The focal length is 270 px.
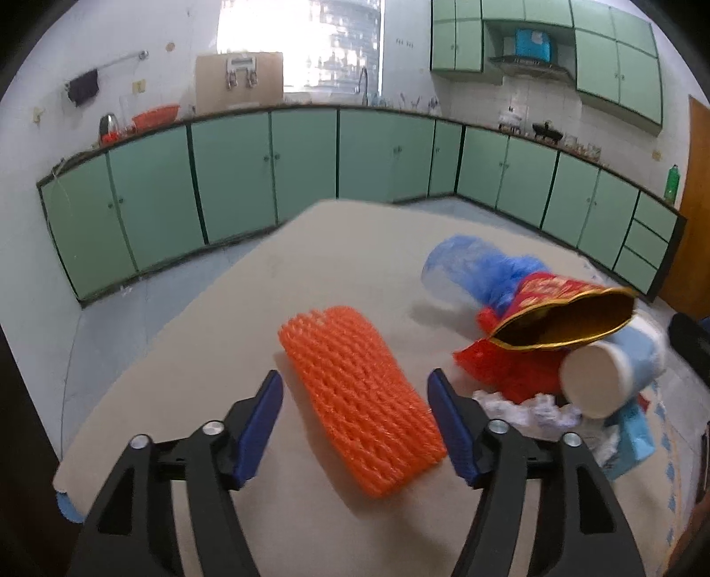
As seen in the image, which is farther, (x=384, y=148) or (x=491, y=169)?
(x=491, y=169)

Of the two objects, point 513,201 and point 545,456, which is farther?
point 513,201

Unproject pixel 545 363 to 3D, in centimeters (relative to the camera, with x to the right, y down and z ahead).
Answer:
(12.5, 4.1, 14.4)

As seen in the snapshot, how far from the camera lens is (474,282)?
0.713ft

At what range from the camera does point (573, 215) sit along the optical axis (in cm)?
150.5

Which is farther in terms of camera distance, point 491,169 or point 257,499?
point 491,169

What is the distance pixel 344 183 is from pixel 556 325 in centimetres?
174.0

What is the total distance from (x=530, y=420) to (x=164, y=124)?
1.525m

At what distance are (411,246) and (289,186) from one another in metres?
1.330

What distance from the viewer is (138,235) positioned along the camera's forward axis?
104.0cm

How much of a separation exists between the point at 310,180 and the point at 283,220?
0.974 feet

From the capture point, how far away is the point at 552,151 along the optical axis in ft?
4.680

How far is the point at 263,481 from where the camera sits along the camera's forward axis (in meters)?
0.124

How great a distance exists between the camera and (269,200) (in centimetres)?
143.0

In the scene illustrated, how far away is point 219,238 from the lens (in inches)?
53.80

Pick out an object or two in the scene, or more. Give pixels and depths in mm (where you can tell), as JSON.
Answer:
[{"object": "orange foam net", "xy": [362, 400]}, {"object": "beige table", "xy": [311, 275], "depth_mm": 293}]

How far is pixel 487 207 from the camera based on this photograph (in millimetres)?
2156

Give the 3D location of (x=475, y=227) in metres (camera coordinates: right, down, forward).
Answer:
(0.211, -0.130, 0.435)
